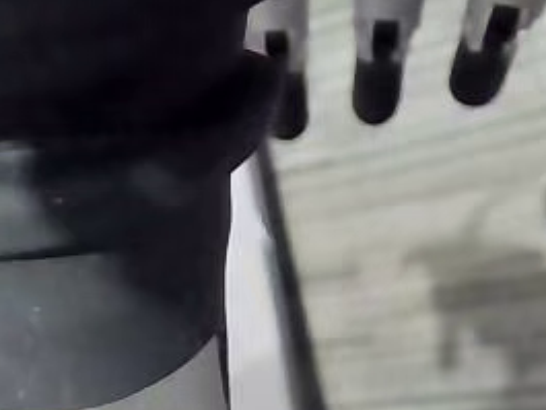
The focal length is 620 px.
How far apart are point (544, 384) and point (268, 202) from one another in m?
0.311

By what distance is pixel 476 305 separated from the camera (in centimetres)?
56.8

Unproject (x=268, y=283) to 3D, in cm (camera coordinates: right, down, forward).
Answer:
(-0.4, 7.6, 61.0)

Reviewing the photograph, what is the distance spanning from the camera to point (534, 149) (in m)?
0.543

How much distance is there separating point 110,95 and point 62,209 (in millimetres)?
10

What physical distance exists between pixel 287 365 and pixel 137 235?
57.0cm

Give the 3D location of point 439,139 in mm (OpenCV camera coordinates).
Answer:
(157, -62, 580)

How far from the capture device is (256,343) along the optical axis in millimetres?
567

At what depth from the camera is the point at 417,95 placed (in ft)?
1.928

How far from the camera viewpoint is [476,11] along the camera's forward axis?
15.7 cm

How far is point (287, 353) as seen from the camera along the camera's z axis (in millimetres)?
612

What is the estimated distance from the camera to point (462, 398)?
1.890 feet

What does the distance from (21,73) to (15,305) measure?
22 millimetres

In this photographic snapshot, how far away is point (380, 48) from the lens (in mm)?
166

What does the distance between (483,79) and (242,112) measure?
13.7cm

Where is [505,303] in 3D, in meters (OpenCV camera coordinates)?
(0.211, 0.090, 0.557)

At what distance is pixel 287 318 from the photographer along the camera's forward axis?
62.6 centimetres
